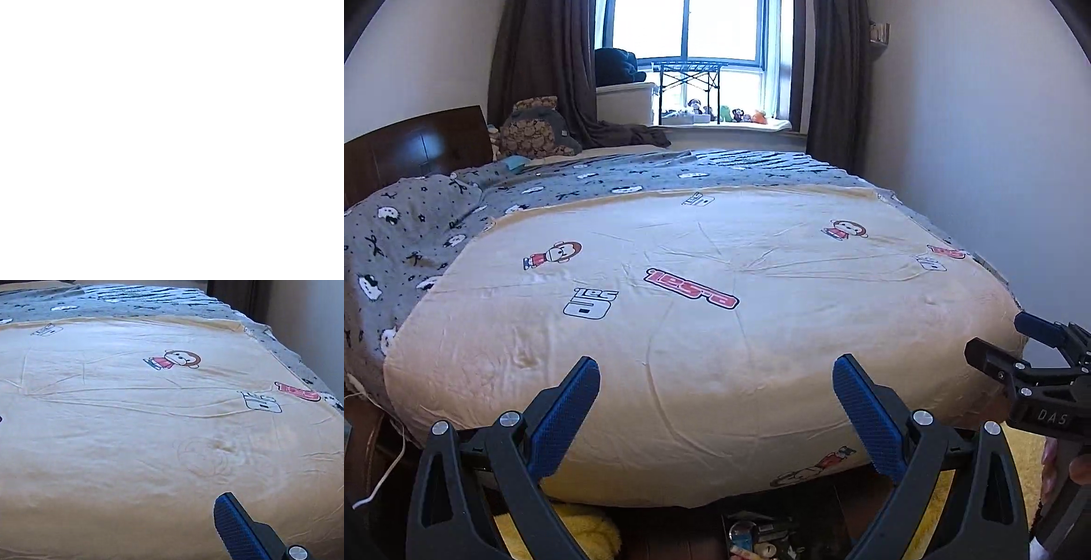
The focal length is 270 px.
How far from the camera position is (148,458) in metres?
0.298

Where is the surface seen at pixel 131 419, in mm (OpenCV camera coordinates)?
(-54, 0, 355)

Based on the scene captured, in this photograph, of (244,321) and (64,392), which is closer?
(64,392)

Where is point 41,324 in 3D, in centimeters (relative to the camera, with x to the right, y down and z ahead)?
(-35.3, -27.4, 65.2)

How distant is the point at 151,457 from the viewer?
302 mm

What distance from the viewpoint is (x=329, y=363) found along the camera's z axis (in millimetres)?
1317

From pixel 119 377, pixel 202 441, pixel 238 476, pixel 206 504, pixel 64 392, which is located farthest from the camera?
pixel 119 377

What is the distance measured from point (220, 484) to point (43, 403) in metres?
0.267

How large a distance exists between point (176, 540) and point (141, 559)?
1.57 inches

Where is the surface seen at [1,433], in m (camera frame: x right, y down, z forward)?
(-0.215, 0.017, 0.293)

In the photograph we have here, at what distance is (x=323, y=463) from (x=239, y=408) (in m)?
0.156

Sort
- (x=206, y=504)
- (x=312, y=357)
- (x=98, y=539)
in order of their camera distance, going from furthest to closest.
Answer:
1. (x=312, y=357)
2. (x=206, y=504)
3. (x=98, y=539)

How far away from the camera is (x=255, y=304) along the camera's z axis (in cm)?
175.1

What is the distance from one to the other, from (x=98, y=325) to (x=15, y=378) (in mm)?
334

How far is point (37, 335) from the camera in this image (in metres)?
0.591

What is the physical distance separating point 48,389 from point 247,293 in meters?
1.680

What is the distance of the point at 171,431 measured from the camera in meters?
0.344

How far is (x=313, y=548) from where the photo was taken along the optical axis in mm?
281

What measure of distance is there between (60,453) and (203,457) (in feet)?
0.546

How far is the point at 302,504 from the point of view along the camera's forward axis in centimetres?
28.0

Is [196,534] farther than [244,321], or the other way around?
[244,321]

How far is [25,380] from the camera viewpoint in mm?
412

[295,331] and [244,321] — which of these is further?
[295,331]
